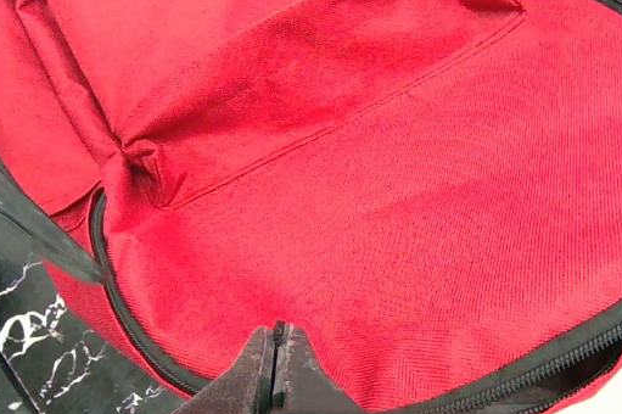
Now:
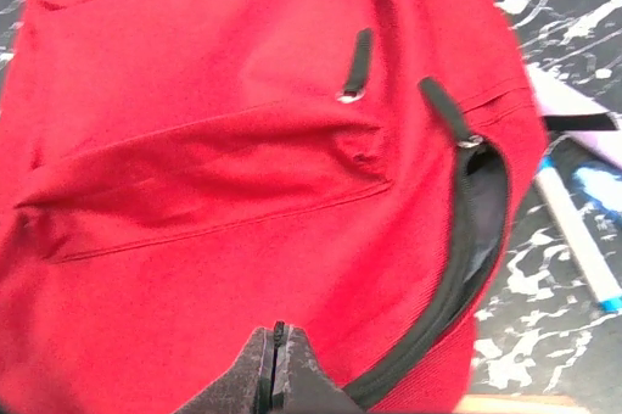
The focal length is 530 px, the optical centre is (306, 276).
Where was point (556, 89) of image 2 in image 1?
hidden
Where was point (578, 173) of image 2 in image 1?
hidden
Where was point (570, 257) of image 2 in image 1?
hidden
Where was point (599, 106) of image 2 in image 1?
out of view
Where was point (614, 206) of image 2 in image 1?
out of view
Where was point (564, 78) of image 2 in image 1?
hidden
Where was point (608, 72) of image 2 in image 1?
out of view
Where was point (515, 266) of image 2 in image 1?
hidden
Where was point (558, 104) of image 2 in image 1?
hidden
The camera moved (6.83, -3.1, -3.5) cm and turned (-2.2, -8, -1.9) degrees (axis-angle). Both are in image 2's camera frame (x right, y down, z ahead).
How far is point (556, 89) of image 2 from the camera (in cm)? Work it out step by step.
In image 1: hidden, so can't triangulate
Depth by eye ≈ 32.8 cm
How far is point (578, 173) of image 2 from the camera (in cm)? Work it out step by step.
In image 1: hidden, so can't triangulate
Depth by eye ≈ 31.9 cm
